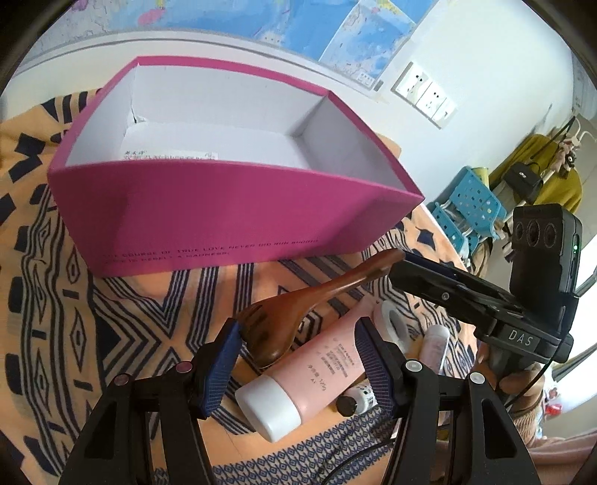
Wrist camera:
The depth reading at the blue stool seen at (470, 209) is 27.6 inches.
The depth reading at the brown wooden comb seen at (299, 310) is 4.8 inches.
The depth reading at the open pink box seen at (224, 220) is 5.2 inches.
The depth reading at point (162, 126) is 9.1 inches.
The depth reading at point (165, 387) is 2.4 inches.
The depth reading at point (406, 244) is 13.4 inches.
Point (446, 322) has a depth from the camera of 10.8 inches.
